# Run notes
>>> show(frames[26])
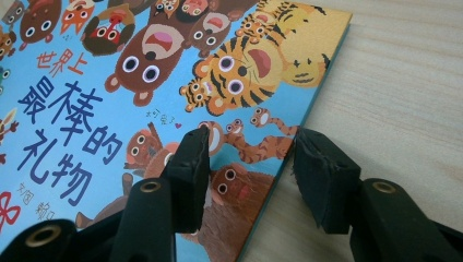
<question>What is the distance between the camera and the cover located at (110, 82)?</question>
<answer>0.144 m</answer>
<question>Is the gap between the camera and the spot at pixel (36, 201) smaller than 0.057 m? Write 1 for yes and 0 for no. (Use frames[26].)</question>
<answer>0</answer>
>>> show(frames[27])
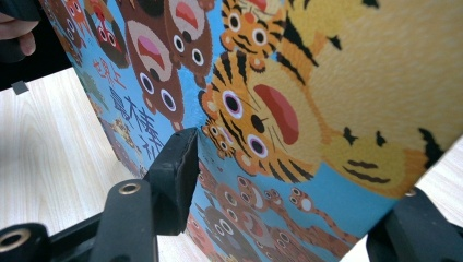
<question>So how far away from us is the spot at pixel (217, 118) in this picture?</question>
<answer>0.089 m</answer>
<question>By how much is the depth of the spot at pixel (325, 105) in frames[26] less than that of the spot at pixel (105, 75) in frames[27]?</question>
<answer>0.067 m</answer>
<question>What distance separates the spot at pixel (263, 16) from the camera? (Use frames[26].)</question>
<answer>0.127 m</answer>
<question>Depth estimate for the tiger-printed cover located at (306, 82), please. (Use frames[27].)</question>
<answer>0.055 m</answer>
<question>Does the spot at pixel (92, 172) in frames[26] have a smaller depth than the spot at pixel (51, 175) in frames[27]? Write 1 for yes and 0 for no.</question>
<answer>1</answer>
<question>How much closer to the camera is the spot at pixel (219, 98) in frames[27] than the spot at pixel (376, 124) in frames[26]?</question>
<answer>0.028 m</answer>
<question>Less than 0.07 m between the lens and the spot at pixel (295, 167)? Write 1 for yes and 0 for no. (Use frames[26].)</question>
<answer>0</answer>
